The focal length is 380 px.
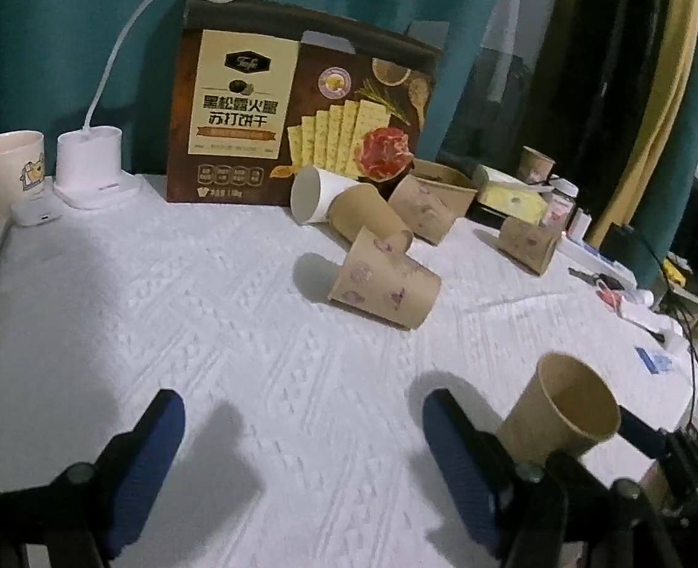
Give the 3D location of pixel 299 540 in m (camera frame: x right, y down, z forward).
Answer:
(-0.022, 0.135, 0.166)

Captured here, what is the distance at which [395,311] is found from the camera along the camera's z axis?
319 mm

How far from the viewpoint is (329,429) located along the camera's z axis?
234mm

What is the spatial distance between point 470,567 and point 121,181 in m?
0.525

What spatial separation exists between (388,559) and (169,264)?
29.6 cm

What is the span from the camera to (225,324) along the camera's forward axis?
0.928 feet

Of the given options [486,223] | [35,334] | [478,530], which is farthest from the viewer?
[486,223]

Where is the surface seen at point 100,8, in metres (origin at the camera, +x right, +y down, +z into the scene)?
(-0.298, -0.357, 0.309)

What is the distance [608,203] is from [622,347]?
709 mm

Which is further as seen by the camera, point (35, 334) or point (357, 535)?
point (35, 334)

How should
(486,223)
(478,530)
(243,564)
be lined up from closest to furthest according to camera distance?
(478,530) → (243,564) → (486,223)

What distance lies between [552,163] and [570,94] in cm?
62.4

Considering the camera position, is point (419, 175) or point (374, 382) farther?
point (419, 175)

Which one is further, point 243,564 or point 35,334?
point 35,334

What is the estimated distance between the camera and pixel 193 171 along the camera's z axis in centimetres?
41.0

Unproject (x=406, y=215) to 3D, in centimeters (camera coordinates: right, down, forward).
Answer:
(7.7, -8.9, 49.1)

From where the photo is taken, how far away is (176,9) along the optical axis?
0.366m

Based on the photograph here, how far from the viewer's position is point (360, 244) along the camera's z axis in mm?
310

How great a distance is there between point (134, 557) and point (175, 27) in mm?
556

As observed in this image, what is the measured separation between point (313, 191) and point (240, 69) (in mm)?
166

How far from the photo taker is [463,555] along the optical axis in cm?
17.8

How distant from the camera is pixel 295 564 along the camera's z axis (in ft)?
0.507

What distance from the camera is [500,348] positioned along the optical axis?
35.9cm
